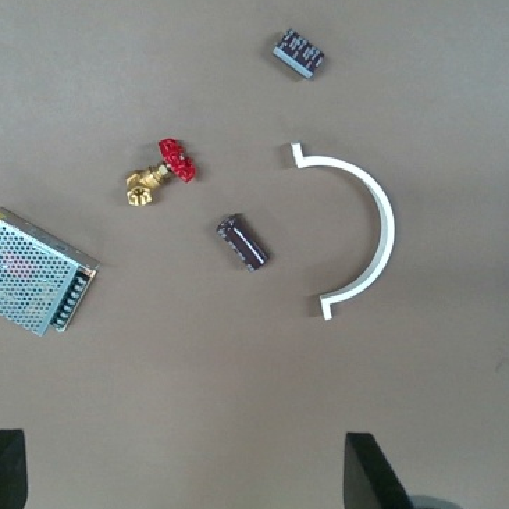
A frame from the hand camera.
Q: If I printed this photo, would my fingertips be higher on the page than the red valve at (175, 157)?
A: No.
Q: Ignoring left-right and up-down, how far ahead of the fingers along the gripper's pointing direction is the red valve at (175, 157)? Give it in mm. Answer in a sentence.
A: To be level with the red valve at (175, 157), the gripper must still advance 394mm.
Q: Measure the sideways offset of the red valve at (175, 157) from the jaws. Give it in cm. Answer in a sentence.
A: The sideways correction needed to align the end effector with the red valve at (175, 157) is 3.4cm to the left.
